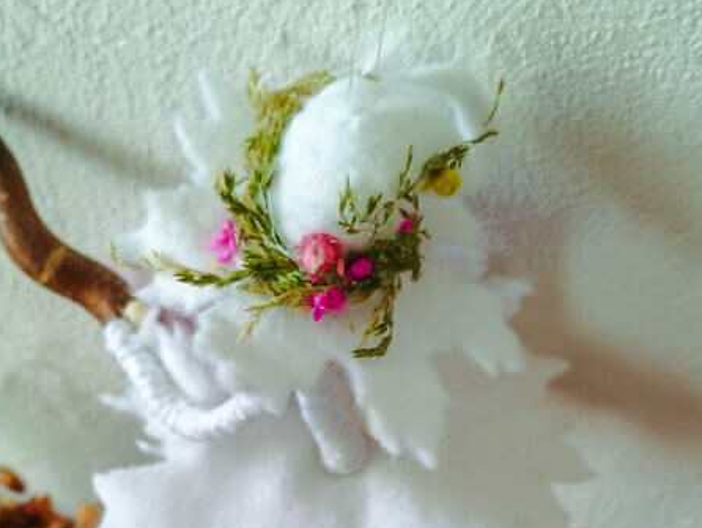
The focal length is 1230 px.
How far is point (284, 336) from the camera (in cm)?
16.4
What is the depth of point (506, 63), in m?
0.17
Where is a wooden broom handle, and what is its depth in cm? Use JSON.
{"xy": [115, 300], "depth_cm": 18.9}
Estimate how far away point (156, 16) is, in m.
0.18
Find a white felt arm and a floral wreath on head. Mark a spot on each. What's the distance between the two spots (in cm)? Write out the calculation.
White felt arm: pixel (170, 393), depth ≈ 18.3 cm
Floral wreath on head: pixel (321, 251), depth ≈ 15.7 cm
Gap in the image plane ≈ 2.9 cm
Depth gap = 18.3 - 15.7 = 2.6 cm
Distance = √(gap in the image plane² + depth gap²) = √(2.9² + 2.6²) = 3.9 cm
